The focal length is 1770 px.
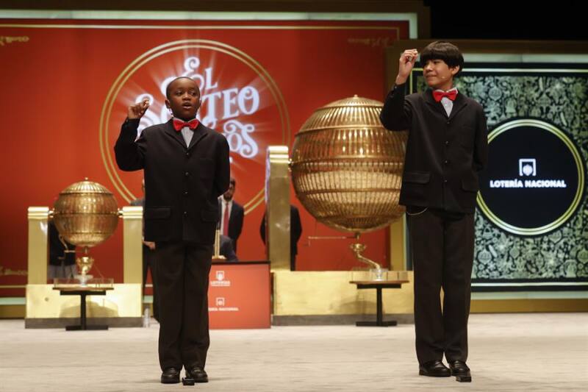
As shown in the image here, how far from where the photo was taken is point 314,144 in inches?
614

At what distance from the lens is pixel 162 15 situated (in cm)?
2196

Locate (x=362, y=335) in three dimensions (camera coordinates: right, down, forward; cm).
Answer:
(52, 104, 1332)

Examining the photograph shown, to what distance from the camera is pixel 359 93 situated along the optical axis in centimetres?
2211

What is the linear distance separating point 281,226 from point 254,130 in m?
6.07

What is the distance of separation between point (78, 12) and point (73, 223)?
6.02 meters

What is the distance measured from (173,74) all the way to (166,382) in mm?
14578

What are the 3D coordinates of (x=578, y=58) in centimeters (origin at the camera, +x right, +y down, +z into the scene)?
(343, -166, 2144)

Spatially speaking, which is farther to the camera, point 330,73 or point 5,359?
point 330,73

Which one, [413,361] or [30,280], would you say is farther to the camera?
[30,280]

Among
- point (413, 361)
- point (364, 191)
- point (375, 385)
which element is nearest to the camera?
point (375, 385)

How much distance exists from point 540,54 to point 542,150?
1155 mm

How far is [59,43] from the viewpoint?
21.8 metres

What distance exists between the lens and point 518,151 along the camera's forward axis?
2110 centimetres

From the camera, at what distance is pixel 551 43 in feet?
69.6

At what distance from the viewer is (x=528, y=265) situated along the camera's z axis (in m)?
21.0

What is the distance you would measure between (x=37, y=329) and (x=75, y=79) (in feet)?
20.3

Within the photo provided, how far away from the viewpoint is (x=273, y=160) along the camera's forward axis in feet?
53.0

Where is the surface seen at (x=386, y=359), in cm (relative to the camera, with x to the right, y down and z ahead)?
(50, 88, 953)

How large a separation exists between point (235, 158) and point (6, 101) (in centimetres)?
289

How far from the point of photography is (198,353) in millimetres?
7825

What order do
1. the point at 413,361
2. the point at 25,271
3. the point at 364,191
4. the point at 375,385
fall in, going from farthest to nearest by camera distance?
the point at 25,271, the point at 364,191, the point at 413,361, the point at 375,385

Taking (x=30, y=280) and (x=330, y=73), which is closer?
(x=30, y=280)
